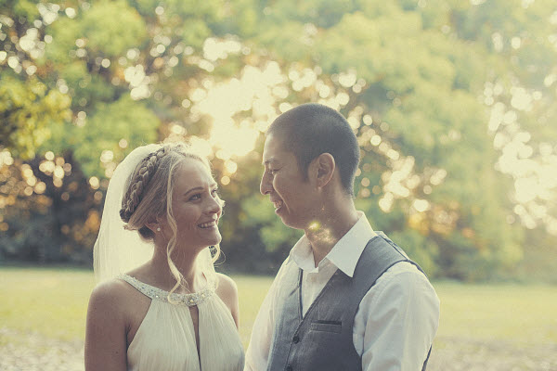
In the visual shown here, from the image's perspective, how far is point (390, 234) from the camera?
59.9ft

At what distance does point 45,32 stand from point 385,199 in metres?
11.5

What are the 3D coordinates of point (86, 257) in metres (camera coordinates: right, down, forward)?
(-6.36, 2.39, 19.97)

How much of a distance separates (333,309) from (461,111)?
17063 mm

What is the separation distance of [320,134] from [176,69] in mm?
18268

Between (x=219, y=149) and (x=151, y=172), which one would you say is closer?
(x=151, y=172)

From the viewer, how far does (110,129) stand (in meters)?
17.2

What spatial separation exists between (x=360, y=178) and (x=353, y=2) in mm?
6434

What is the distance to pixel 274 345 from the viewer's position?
222 centimetres

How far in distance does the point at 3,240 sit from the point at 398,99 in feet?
44.9

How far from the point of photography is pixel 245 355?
2.62 metres

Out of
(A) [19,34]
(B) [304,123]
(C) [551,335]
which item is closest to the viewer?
(B) [304,123]

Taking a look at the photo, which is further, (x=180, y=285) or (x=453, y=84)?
(x=453, y=84)

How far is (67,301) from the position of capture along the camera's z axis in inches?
494

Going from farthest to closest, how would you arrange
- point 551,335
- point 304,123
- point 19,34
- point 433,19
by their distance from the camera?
point 433,19, point 19,34, point 551,335, point 304,123

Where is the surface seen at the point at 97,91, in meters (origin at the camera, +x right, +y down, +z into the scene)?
(-5.44, -2.83, 18.05)

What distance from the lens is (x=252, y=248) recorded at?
20047 millimetres

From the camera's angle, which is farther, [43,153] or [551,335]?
[43,153]

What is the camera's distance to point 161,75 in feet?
65.7

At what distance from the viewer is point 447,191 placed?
59.3ft

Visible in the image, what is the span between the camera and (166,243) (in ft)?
8.34

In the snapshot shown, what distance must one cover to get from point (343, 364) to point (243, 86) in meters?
18.5

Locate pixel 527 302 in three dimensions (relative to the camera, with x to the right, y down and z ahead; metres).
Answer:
(6.51, 3.07, 15.73)
